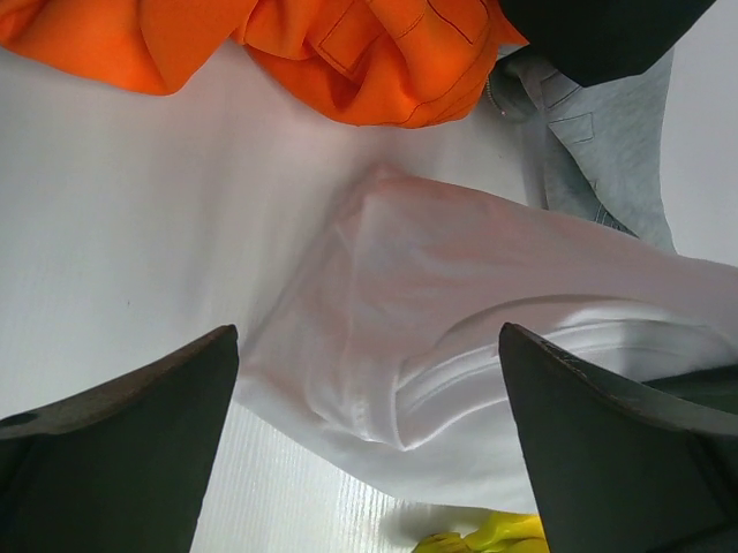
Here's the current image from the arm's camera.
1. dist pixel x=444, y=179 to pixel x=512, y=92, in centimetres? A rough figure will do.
9 cm
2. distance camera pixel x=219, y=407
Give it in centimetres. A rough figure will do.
13 cm
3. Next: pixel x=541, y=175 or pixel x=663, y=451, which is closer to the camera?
pixel x=663, y=451
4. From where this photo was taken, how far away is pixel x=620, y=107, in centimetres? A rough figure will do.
34 cm
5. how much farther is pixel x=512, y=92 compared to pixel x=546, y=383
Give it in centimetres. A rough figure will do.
27 cm
